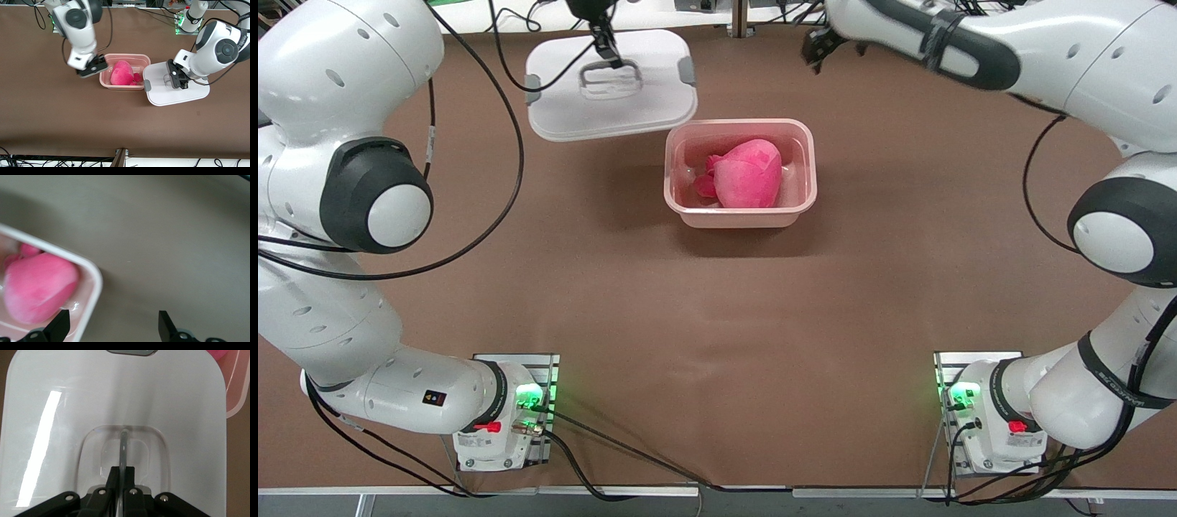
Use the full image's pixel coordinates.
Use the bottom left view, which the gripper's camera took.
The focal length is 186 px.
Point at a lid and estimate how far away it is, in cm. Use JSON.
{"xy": [75, 411], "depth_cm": 17.9}
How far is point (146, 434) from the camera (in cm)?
18.9
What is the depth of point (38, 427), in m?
0.172
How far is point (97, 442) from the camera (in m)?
0.183
